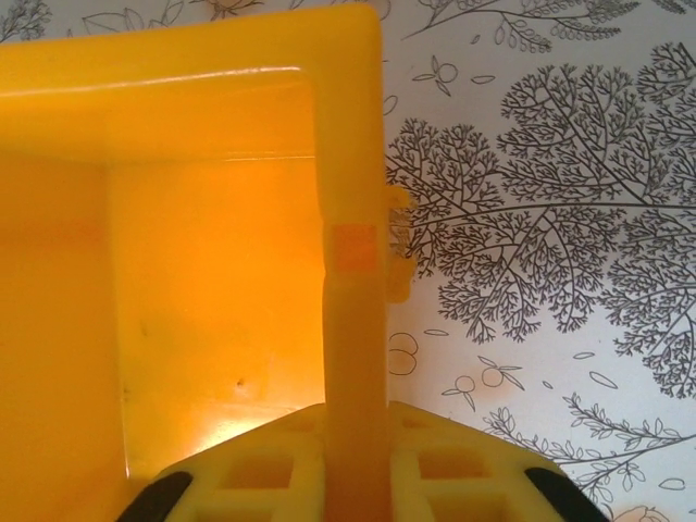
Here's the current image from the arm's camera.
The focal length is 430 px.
Please verify whether the lens is less than 80 millimetres from the spot at (460, 352). (yes/no)

No

is the camera less than 50 millimetres away from the spot at (631, 113)
(yes/no)

No

The spot at (52, 417) to the spot at (626, 488), how far? No need to be exact. Spell it out.

One hundred eighty-six millimetres

Camera distance of the spot at (551, 102)? No need to be exact. Spell it out.

One hundred twenty-five millimetres

What is the depth value of the spot at (626, 488)? No need to be exact. Spell it out.

One hundred thirty-four millimetres

Where along the depth axis is the spot at (82, 249), counting from the camera? No need to be exact. Spell it out.

One hundred forty-three millimetres

What's the length of the vector from the spot at (551, 102) to the spot at (82, 249)? No need to be exact. Spell it out.

One hundred fifty-eight millimetres

i need the depth for the spot at (457, 137)
No need to be exact. Spell it out.

One hundred thirty-two millimetres

